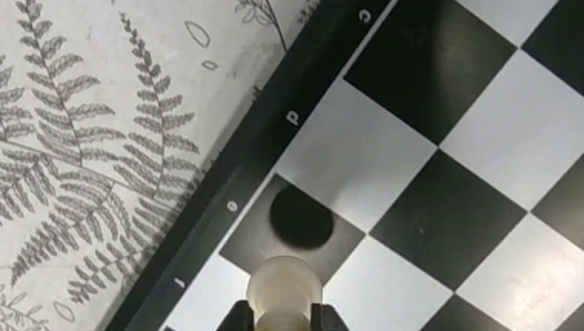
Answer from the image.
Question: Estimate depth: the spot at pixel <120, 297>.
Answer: 225 millimetres

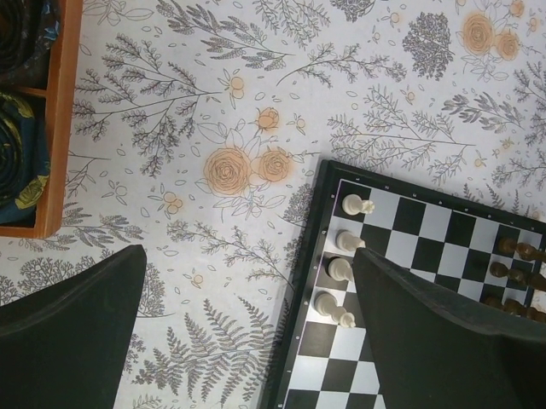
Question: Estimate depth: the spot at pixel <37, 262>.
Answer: 260 millimetres

